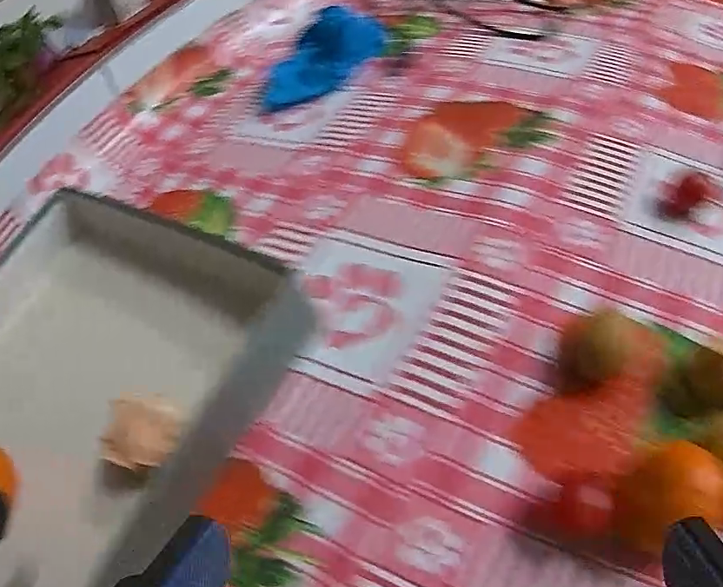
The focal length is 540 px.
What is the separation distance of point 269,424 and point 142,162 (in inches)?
9.40

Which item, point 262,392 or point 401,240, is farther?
point 401,240

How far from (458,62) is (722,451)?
0.297m

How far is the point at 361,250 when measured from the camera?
245mm

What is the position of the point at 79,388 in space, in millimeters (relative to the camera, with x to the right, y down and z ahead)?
(-139, 41, 233)

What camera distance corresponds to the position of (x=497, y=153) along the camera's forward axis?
0.877ft

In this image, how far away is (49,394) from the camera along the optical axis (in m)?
0.237

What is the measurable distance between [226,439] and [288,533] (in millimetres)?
41

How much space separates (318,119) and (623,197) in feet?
0.620

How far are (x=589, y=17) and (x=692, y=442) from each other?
14.03 inches

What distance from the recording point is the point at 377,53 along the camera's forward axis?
36.8 centimetres

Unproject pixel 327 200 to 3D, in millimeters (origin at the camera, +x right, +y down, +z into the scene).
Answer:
(-18, -48, 274)

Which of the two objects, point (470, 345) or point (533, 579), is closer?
point (533, 579)

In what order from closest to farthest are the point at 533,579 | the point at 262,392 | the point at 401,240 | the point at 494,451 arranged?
1. the point at 533,579
2. the point at 494,451
3. the point at 262,392
4. the point at 401,240

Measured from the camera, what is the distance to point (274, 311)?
7.46 inches

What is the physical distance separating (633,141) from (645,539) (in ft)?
0.698

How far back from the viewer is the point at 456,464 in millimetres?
172

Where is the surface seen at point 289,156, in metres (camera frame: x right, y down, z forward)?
(-0.043, -0.080, 0.307)

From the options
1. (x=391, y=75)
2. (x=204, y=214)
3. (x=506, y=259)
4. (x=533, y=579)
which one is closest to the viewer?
(x=533, y=579)

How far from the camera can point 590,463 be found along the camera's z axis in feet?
0.527

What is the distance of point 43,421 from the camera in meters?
0.227

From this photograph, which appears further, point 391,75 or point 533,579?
point 391,75

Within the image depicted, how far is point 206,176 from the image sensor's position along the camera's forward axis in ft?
1.043
